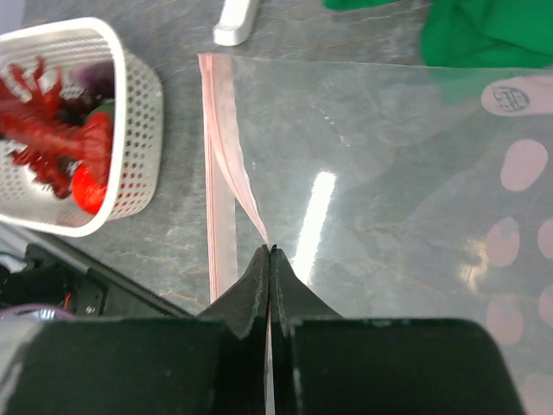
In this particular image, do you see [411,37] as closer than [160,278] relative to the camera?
Yes

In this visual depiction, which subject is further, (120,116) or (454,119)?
(120,116)

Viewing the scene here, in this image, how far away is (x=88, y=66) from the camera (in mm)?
430

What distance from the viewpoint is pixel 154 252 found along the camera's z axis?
440 millimetres

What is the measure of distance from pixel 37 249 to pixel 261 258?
1.872ft

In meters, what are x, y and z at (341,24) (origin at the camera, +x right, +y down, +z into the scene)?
(0.065, -0.178, 0.325)

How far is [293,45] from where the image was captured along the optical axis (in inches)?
13.70

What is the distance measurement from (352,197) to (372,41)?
146mm

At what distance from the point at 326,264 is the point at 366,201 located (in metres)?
0.07

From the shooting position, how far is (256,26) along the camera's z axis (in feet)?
1.21

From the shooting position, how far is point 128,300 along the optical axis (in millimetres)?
464

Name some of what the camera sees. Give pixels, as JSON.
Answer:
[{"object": "pink zipper strip", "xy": [220, 173]}]

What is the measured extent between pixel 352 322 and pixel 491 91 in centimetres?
31.0

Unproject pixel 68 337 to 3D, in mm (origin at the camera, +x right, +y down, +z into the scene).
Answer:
(-20, 13, 33)

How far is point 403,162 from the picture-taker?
0.30 metres

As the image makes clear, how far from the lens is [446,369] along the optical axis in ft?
0.10

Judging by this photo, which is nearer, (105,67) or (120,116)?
(120,116)

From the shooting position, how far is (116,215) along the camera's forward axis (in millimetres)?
395
